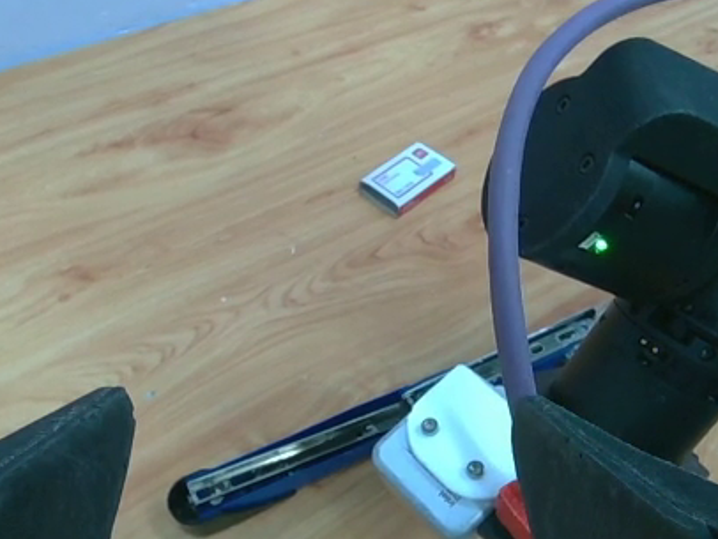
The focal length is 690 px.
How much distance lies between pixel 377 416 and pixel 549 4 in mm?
538

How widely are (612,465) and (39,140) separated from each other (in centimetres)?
52.7

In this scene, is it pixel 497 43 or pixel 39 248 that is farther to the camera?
pixel 497 43

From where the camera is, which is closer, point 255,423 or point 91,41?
point 255,423

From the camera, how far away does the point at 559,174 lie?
0.208 meters

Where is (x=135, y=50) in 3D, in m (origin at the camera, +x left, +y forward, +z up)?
(0.199, 0.613, 0.194)

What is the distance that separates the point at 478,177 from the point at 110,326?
0.992 ft

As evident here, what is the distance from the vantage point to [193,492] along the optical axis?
0.338 m

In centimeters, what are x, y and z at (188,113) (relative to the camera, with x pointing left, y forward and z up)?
(14.0, 56.6, 12.7)

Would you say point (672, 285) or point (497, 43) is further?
point (497, 43)

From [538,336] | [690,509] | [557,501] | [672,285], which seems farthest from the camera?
[538,336]

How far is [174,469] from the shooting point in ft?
1.220

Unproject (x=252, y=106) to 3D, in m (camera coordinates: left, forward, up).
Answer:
(0.090, 0.581, 0.135)

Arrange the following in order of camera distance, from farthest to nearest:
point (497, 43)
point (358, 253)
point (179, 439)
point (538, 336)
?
point (497, 43), point (358, 253), point (538, 336), point (179, 439)

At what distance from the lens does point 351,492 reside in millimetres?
377

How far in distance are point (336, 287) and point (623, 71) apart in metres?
0.292

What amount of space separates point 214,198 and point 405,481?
33.8cm

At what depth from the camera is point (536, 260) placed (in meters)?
0.212

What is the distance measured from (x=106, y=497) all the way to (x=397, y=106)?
0.517 m

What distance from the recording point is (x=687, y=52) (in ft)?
2.349

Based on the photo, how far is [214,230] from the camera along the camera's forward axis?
0.489m

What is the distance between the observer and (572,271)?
0.711 ft

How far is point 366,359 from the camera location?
0.435m
